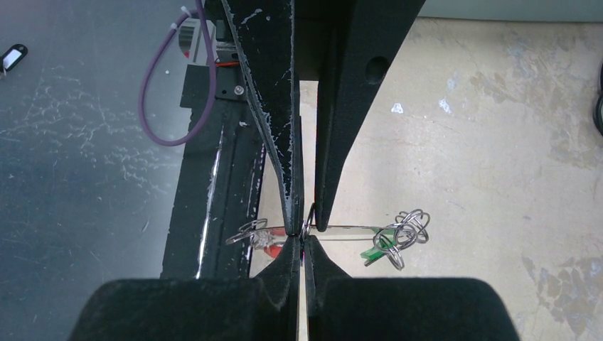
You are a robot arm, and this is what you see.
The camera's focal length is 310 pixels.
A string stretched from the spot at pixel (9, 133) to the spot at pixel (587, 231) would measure 31.8 in.
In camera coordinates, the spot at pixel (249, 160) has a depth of 16.7 in.
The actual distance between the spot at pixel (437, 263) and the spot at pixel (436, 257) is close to 0.3 in.
